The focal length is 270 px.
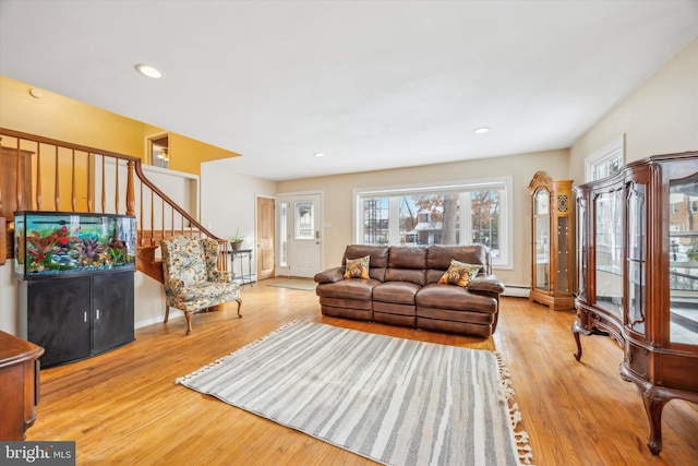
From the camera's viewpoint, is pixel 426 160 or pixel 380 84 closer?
pixel 380 84

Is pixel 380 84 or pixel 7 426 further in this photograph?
pixel 380 84

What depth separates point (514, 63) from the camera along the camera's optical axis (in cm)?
201

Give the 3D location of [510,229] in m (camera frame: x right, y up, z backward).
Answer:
(2.68, 0.05, -4.52)

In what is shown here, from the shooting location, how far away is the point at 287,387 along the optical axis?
1.97 m

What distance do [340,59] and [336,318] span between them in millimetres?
2840

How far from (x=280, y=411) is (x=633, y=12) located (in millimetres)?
3119

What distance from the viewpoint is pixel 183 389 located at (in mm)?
1966

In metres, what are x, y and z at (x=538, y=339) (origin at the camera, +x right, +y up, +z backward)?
(1.94, -1.10, -2.80)

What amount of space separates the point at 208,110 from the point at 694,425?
434cm

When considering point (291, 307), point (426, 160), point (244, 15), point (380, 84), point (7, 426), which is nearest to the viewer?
point (7, 426)

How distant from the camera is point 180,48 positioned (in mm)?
1825

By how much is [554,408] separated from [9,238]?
14.1 feet

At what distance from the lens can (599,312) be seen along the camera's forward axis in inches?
78.4

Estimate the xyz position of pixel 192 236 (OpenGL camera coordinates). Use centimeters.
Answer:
(-226, -5, -395)

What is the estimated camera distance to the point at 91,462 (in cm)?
134

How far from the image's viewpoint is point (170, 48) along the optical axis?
5.98 ft

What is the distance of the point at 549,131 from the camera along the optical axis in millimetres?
3385

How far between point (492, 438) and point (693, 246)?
4.77 ft

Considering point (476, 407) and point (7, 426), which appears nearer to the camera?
point (7, 426)

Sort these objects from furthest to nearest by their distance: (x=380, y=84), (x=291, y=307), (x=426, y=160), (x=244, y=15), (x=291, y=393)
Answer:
(x=426, y=160) > (x=291, y=307) > (x=380, y=84) > (x=291, y=393) > (x=244, y=15)

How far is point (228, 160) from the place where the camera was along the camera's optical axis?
4773 mm

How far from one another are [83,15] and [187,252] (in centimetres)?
248
